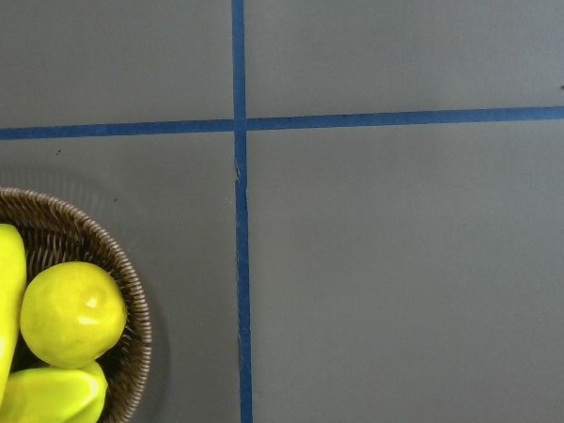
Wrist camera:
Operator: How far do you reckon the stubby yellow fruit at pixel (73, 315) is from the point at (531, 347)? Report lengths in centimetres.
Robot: about 35 cm
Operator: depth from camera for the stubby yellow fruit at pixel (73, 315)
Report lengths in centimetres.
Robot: about 30 cm
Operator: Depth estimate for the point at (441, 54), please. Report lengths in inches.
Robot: about 14 in
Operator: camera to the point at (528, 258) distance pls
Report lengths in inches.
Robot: about 14 in
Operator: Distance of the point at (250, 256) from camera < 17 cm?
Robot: no
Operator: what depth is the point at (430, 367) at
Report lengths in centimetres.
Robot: about 36 cm
